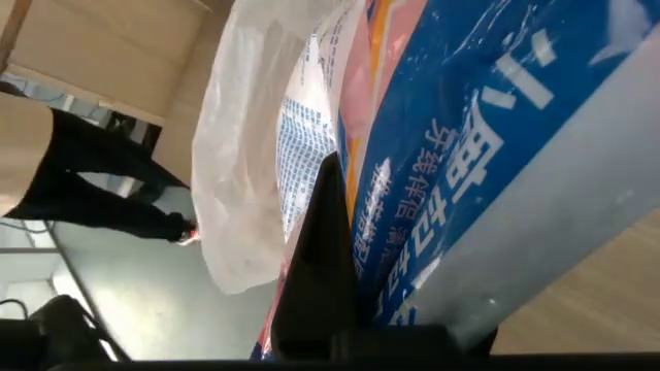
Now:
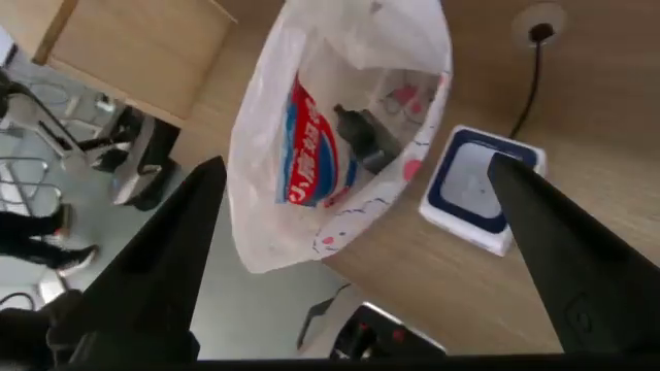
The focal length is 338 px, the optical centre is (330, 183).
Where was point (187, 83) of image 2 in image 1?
[164, 80]
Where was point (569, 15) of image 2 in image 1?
out of view
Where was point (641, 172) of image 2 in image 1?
out of view
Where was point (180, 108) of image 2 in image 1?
[159, 107]
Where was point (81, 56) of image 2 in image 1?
[44, 59]
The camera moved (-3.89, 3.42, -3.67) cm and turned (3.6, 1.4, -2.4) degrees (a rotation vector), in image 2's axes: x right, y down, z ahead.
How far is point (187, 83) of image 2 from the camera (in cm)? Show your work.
Match in image 1: (164, 80)
Lens distortion: small
Corrected for the turn = (164, 80) rotated by (-3.6, -1.4, 2.4) degrees = (161, 95)
Parallax in x = 161 - 187 = -26 px
Pixels from centre = 161 - 330 = -169 px
Depth = (focal length * move right - pixels from centre * move ahead) / parallax = (338 * (-3.89) - (-169) * (-3.67)) / (-26) = (-1314.82 - 620.23) / (-26) = -1935.05 / (-26) = 74.4 cm
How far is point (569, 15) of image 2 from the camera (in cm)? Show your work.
Match in image 1: out of view, so can't triangulate
Depth ≈ 39.7 cm
